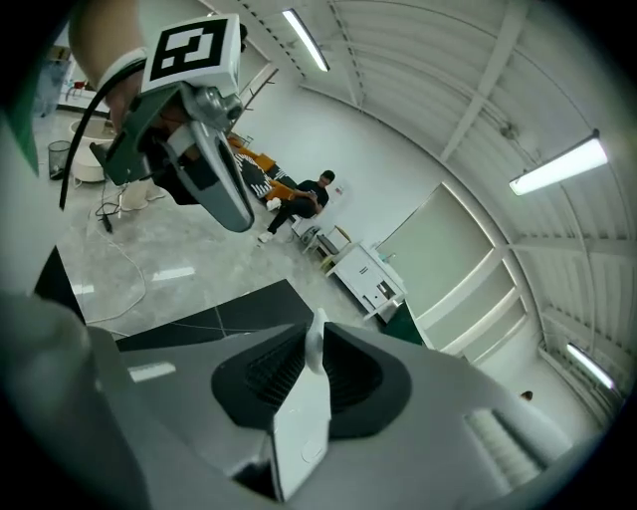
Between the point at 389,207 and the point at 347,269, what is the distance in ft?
4.181

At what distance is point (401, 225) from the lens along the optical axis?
2.354 metres

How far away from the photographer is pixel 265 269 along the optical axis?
60.33 inches

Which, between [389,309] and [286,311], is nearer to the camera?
[286,311]

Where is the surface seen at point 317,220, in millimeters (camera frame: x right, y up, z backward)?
(44, 552, -2815)

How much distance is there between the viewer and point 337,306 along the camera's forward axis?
1.952 meters

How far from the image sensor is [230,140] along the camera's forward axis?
2.853 meters

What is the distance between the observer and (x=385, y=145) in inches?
88.78

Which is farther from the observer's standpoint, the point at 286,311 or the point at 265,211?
the point at 265,211

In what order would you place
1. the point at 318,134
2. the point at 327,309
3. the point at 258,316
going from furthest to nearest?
the point at 318,134 → the point at 327,309 → the point at 258,316

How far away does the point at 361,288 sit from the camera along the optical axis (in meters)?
2.161

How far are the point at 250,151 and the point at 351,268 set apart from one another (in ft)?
11.535

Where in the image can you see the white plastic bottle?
(298, 438)

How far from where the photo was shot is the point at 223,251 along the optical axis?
1.299 meters

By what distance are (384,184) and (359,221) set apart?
2.560ft

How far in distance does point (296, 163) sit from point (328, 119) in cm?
122.4

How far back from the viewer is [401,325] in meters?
1.873

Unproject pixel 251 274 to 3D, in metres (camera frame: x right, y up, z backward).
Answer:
(-0.596, -0.232, -1.353)
